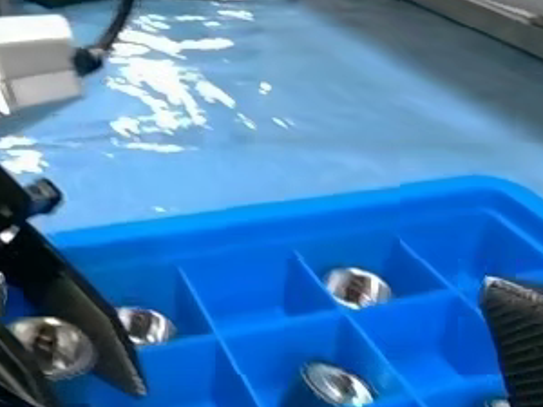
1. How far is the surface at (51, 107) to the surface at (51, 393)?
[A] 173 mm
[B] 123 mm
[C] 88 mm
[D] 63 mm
C
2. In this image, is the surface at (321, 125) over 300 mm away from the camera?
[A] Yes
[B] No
A
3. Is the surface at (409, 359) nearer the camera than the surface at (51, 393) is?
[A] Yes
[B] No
B
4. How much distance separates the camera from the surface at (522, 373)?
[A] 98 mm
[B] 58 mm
A
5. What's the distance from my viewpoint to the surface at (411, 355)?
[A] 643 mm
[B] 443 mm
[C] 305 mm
C
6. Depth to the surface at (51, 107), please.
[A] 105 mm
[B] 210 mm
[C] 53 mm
B
